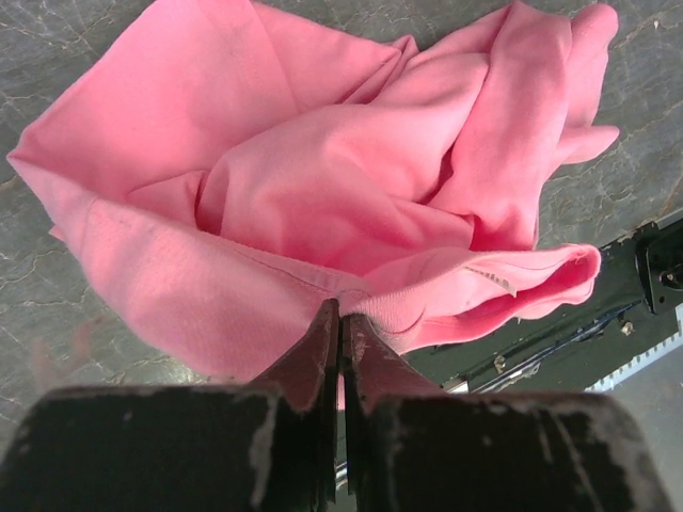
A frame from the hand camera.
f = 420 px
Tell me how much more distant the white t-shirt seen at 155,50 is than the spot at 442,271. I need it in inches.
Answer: No white t-shirt in view, so I can't say.
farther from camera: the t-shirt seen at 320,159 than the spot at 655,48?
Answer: no
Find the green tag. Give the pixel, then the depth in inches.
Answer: I don't see a green tag.
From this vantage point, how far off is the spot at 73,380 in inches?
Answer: 9.0 inches
